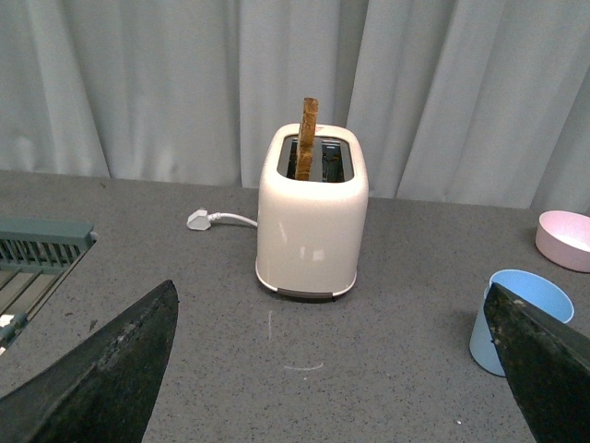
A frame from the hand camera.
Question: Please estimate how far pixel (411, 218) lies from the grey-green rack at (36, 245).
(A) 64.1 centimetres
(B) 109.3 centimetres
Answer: A

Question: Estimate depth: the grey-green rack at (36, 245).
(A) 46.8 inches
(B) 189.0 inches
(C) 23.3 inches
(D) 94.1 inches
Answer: C

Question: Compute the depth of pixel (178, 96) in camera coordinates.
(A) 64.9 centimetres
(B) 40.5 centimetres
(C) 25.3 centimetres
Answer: A

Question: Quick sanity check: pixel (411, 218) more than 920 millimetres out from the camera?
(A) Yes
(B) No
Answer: B

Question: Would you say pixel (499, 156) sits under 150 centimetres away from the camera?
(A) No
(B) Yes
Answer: B

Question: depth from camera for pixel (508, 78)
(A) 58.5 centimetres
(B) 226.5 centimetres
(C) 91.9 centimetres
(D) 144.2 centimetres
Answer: A

